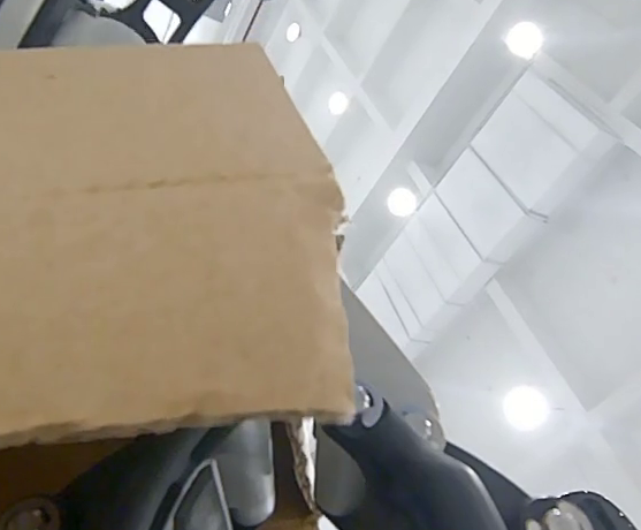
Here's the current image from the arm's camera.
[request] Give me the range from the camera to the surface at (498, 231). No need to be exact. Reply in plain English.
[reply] Judging by eye, the surface at (498, 231) is 22 ft from the camera.
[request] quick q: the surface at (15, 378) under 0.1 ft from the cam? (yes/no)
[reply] No.
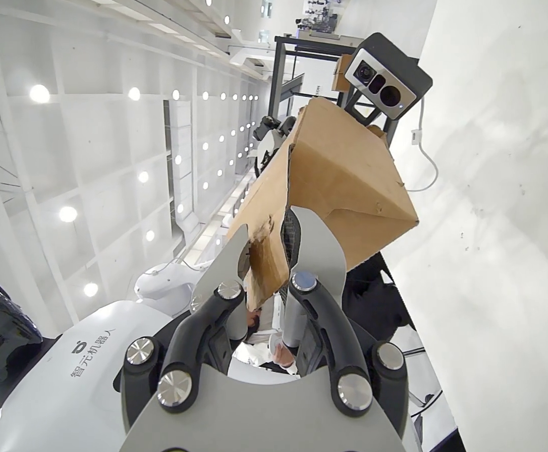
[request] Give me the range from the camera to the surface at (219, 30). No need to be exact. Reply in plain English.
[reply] Judging by eye, the surface at (219, 30) is 16 ft from the camera.
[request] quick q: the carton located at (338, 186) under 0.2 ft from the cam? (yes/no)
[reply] No.
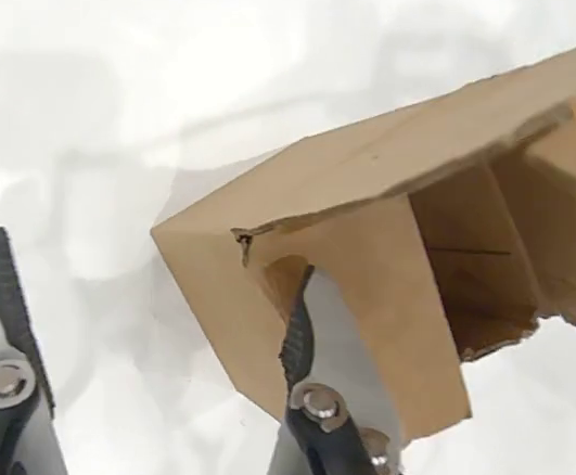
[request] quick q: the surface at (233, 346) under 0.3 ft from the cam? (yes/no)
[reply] No.
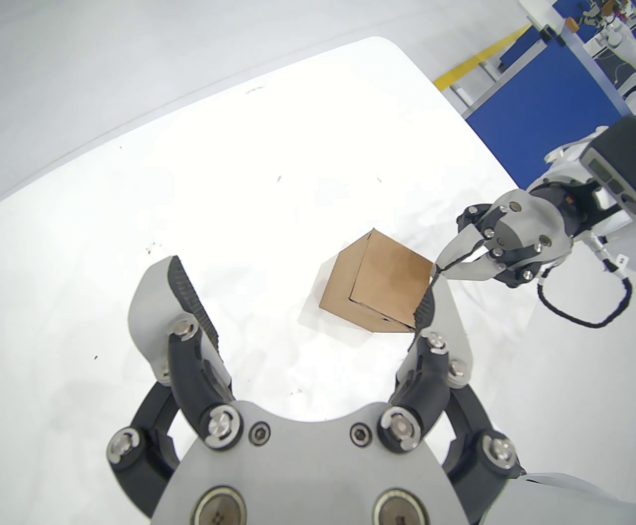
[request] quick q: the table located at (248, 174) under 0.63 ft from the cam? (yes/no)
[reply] No.
